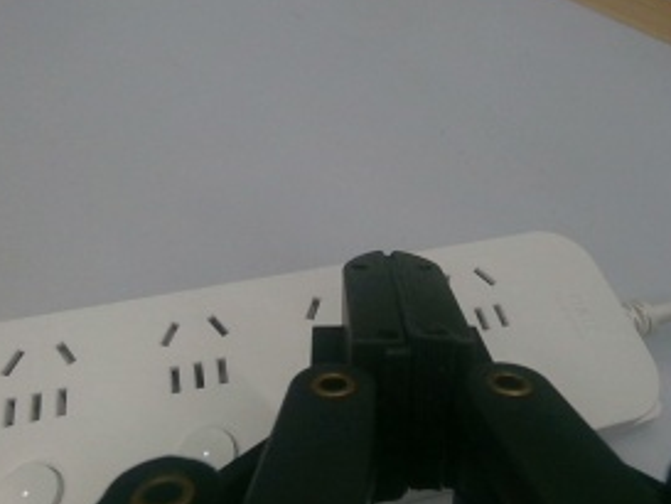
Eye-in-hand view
Of point (1, 362) and point (556, 175), the one sitting further away is point (556, 175).
Of point (308, 57) and the power strip @ (116, 374), the one sitting further away is point (308, 57).
Of point (438, 43) and point (183, 97), the one sitting further away is point (438, 43).
Of point (200, 433) and point (244, 70), the one sitting further away is point (244, 70).
The Euclidean distance from the power strip @ (116, 374) to point (438, 43) measures 24.7 cm.
